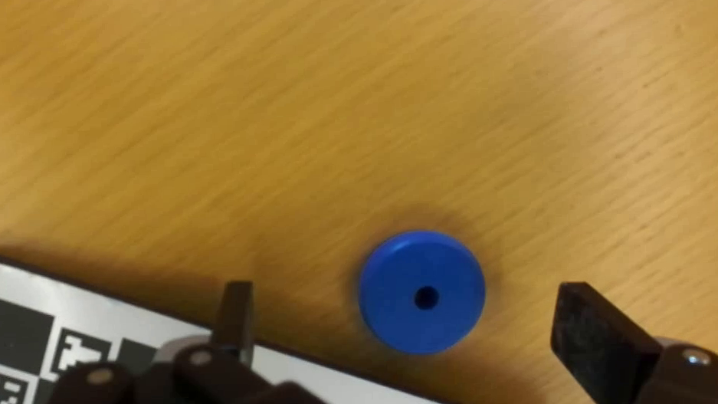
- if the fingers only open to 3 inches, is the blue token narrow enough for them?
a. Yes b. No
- a.
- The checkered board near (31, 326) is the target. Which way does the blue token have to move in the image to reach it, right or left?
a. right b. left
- b.
